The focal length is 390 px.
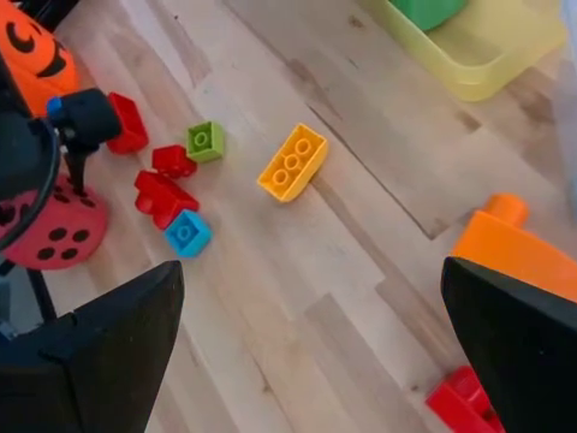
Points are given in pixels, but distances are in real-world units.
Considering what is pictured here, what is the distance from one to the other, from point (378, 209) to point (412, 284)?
0.211 feet

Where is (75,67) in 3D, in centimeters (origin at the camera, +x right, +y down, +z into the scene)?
(-27.6, -19.2, 50.0)

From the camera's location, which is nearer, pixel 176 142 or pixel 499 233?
pixel 499 233

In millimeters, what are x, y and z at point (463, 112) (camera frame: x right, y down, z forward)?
(137, -81, 306)

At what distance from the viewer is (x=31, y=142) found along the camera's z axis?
11.43 inches

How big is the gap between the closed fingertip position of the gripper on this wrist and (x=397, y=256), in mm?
210

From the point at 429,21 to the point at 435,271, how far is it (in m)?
0.20

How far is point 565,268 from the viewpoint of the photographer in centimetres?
23.5

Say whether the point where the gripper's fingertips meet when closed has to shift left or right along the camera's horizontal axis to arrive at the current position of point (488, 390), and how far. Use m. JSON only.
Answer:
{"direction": "right", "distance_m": 0.036}

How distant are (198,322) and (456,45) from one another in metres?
0.33

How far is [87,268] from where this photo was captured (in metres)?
0.43

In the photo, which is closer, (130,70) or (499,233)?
(499,233)

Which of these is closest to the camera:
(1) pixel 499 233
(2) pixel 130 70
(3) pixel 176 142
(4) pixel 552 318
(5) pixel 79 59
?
(4) pixel 552 318

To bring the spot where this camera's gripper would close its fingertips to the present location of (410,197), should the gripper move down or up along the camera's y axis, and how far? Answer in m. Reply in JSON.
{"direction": "up", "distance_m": 0.033}

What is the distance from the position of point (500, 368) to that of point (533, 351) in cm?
1.2

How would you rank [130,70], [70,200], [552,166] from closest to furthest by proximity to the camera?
[552,166], [70,200], [130,70]

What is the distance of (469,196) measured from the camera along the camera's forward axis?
0.958 feet

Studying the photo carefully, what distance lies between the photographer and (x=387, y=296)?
0.987ft

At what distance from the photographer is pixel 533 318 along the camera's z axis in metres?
0.07

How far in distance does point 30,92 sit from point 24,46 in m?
0.05

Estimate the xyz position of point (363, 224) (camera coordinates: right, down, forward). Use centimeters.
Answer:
(6.1, 0.6, 32.0)

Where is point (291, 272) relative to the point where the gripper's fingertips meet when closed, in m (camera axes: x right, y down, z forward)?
(-0.007, 0.030, 0.227)

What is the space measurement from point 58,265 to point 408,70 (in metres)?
0.40

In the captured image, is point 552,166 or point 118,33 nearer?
point 552,166

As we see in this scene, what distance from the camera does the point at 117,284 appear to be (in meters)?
0.41

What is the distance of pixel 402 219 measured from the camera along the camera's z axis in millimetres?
308

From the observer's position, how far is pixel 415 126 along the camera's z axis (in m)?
0.32
